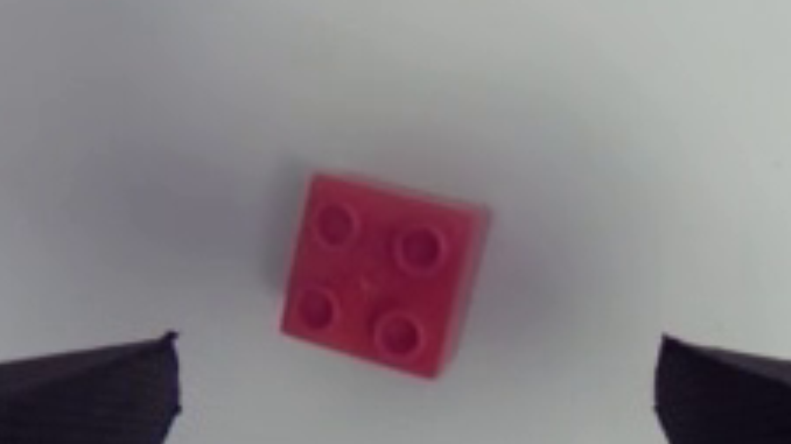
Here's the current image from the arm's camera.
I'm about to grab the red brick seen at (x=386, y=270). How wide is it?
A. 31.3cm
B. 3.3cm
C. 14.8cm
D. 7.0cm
B
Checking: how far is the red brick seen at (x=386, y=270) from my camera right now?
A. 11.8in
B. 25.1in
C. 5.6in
C
